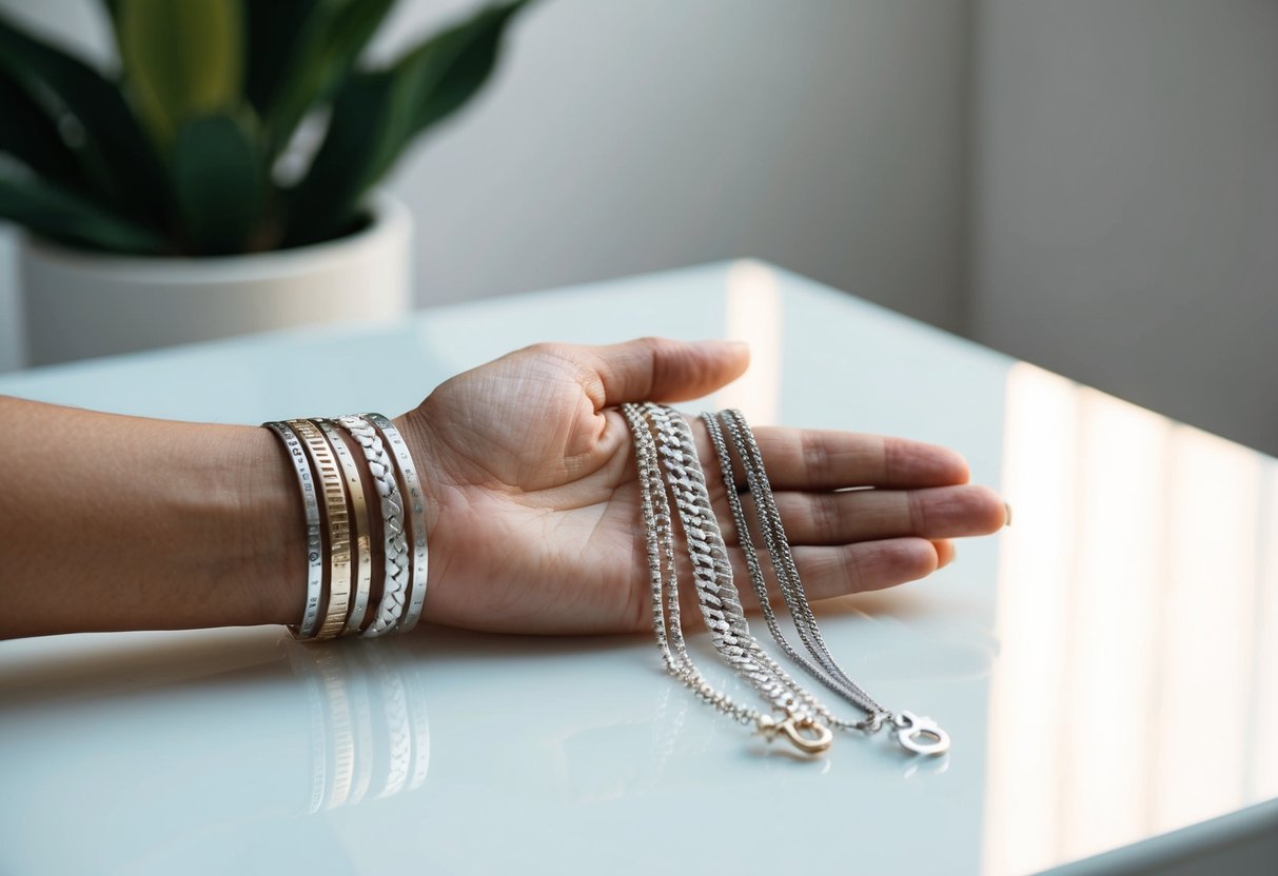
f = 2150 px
What's the camera's distance to the braided silver bangle at <390, 522> in cm? Just the number. 63.0
Check the length of the bronze colored bangle at <331, 525>. Give it in cm. Just the number. 6.2
Distance between the braided silver bangle at <390, 522> and the silver bangle at <311, 530> please
Give it in cm. Just the number. 2.3
What's the end-to-end length of the braided silver bangle at <390, 522> in cm? Just the number. 6.0
Along its longest axis, how long is the silver bangle at <311, 530> in cm? Just the number. 6.1
